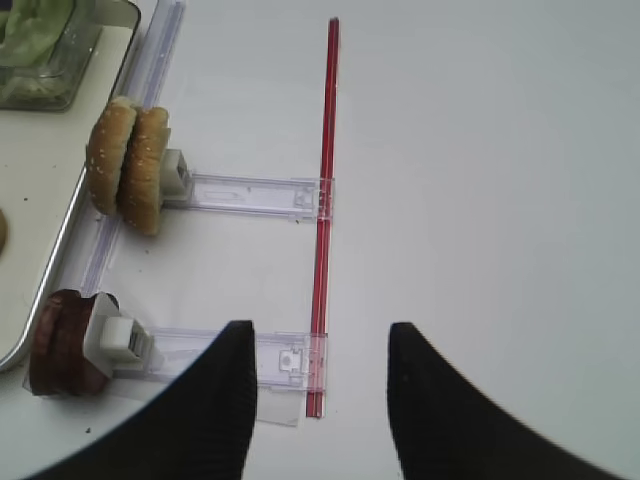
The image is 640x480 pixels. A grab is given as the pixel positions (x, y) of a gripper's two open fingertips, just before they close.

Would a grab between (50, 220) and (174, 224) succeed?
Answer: No

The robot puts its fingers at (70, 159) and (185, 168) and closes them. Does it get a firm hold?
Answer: Yes

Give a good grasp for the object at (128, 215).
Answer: [[82, 148], [180, 160]]

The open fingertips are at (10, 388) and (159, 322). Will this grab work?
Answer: Yes

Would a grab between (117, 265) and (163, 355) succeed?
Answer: No

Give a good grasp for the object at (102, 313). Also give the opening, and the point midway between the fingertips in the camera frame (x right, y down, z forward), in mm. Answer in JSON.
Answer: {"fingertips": [[25, 337], [169, 344]], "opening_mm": 87, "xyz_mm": [-138, 71, 301]}

